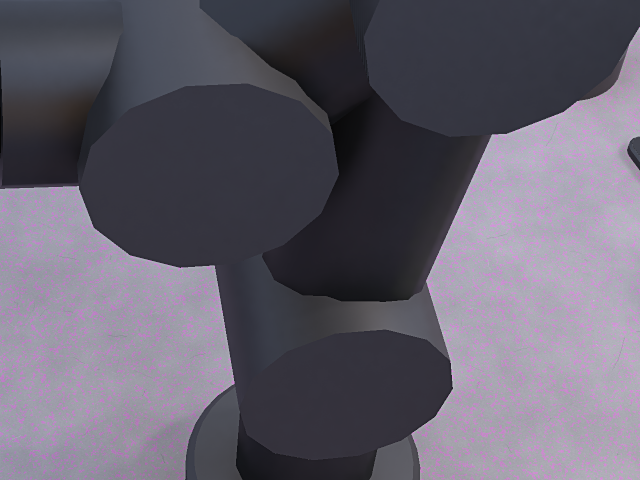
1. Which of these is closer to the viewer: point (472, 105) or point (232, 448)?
It's point (472, 105).
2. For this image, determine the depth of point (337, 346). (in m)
0.509 m.
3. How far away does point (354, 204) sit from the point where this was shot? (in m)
Roughly 0.481 m.
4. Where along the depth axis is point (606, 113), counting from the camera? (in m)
0.900 m from the camera.
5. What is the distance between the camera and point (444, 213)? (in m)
It's 0.492 m away.
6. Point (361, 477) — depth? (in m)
Its depth is about 0.623 m.
